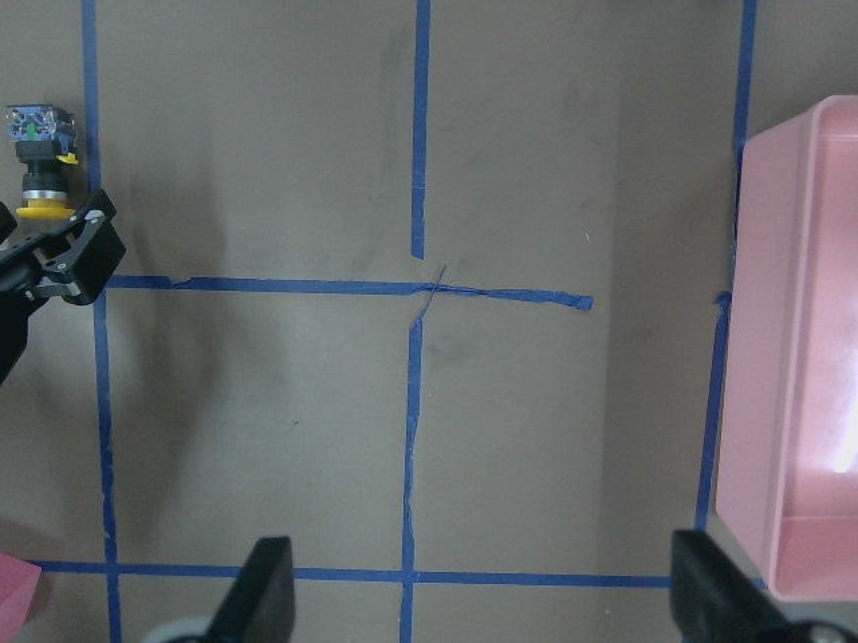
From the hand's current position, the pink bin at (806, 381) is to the right.
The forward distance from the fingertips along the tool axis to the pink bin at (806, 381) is 13 inches.
